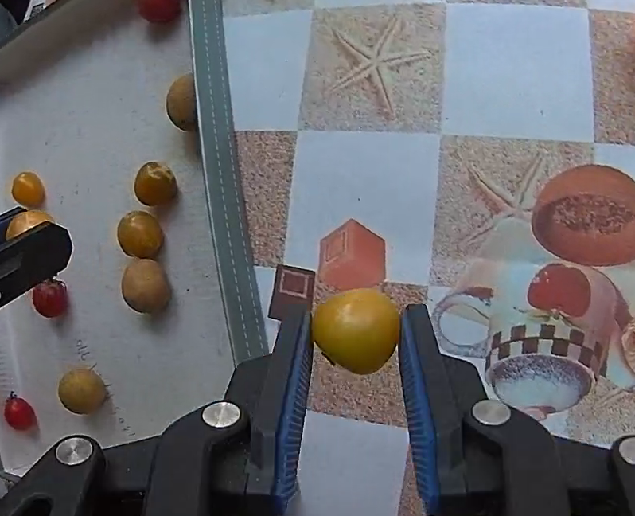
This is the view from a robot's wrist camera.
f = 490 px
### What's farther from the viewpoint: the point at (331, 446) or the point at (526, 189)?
point at (331, 446)

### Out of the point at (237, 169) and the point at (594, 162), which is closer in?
point at (594, 162)

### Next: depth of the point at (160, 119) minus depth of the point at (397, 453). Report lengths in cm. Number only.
4.1

